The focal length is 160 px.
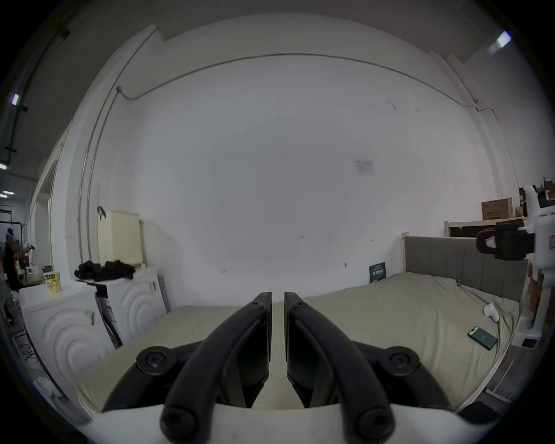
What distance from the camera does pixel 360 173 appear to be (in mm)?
1285

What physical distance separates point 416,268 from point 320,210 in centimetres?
95.5

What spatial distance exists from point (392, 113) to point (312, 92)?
97.2cm

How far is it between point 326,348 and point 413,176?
193.9 centimetres

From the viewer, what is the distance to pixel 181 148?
1292mm

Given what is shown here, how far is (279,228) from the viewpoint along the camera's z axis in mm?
1256

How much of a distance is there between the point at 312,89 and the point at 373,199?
1.297 m

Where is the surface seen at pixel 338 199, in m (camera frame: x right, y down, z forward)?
(0.493, -0.190, 1.271)

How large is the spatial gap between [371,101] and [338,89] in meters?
0.402

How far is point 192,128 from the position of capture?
1.301 m

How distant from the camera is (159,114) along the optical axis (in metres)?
1.313

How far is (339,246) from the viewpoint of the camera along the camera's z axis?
1250 millimetres

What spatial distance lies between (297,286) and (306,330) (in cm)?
125.5

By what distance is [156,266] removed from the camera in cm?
123.5

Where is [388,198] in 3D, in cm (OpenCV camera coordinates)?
(100.7, -21.9, 127.4)

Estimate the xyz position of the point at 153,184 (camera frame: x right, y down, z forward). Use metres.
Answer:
(-1.217, -0.372, 1.277)

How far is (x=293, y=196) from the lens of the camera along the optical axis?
1.271 m

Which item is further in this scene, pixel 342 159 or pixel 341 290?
pixel 342 159

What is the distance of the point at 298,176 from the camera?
1.279 m

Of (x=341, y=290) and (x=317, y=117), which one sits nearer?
(x=341, y=290)
